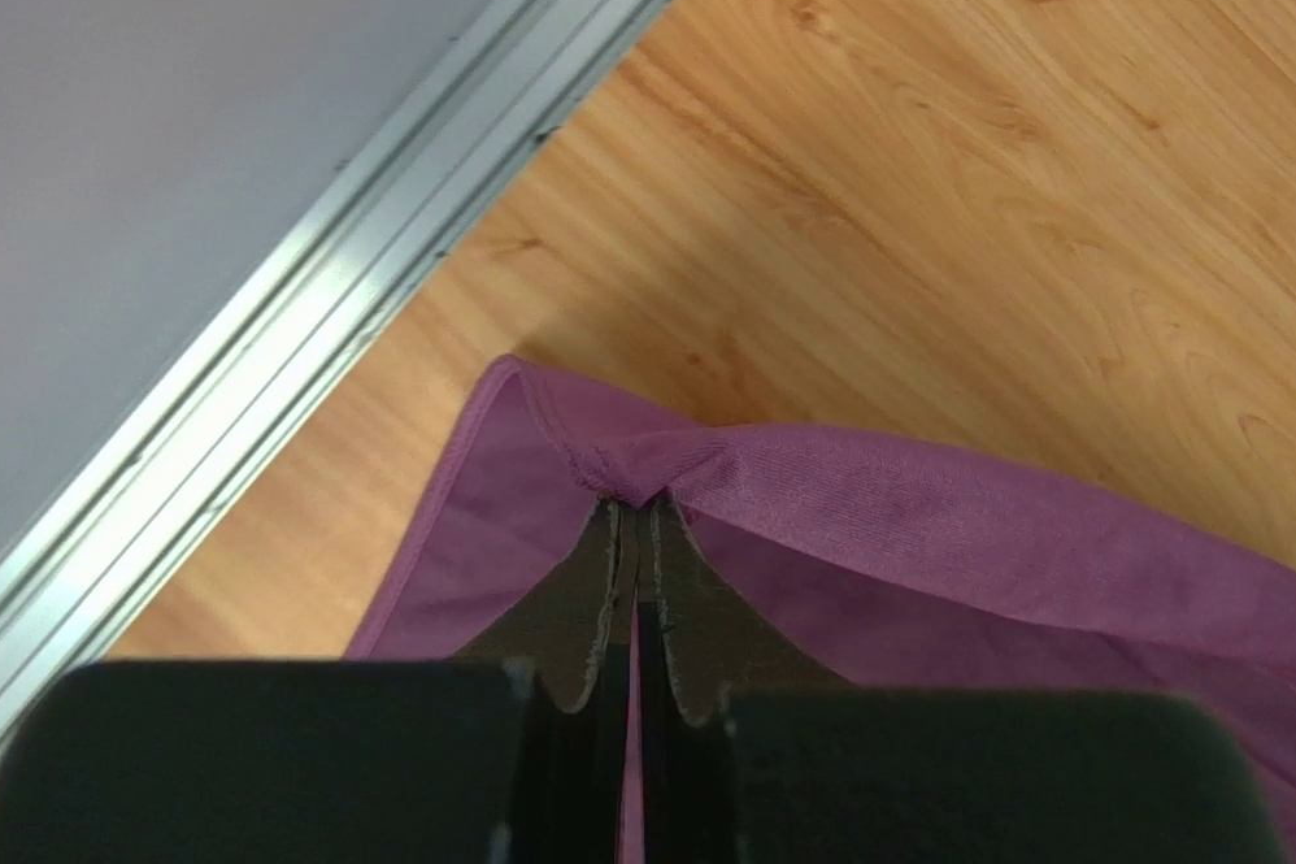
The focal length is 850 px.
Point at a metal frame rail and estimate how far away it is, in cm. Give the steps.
Location: (286, 320)
Edge pixels: (199, 338), (298, 426)
Size in the image = √((298 - 199)² + (426 - 338)²) = 132 px
True size ≈ 4.7 cm
Distance = focal length · true size / size in the image = 850 · 4.7 / 132 = 30.3 cm
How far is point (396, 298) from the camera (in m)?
0.288
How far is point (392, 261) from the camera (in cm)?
29.0
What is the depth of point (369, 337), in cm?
28.8
